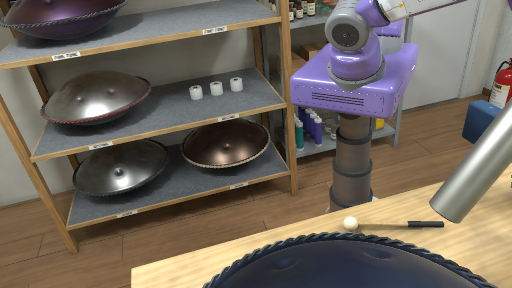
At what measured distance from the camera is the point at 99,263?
6.510ft

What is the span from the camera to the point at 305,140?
2549 mm

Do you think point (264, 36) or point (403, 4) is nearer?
point (403, 4)

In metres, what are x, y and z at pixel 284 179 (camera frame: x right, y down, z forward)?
(0.190, 0.237, 2.444)

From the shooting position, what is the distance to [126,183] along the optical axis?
2002 millimetres

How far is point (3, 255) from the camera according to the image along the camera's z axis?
2.106 meters

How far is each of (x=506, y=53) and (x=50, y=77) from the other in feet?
10.787

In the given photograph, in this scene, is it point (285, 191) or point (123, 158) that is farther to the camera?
point (285, 191)

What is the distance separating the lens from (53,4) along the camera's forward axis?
1.533 meters

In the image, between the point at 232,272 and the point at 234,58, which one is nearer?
the point at 232,272

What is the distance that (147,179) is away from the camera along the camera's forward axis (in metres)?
2.050

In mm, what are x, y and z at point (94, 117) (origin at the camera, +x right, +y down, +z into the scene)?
(-766, -126, 1735)

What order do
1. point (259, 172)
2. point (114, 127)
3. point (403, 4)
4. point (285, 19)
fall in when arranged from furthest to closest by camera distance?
1. point (259, 172)
2. point (114, 127)
3. point (285, 19)
4. point (403, 4)

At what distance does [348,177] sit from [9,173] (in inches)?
88.26

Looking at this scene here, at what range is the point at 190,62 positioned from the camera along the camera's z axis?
2.365 meters

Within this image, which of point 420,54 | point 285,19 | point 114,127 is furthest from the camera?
point 420,54

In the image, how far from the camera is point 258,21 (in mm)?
1691

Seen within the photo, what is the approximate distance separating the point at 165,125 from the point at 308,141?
1064 millimetres

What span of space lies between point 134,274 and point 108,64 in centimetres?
173.2

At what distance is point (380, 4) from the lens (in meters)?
0.799

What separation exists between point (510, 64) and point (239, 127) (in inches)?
78.52

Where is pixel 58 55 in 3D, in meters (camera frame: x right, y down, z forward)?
(-0.828, -0.371, 1.534)

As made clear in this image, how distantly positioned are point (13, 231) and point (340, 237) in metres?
2.333
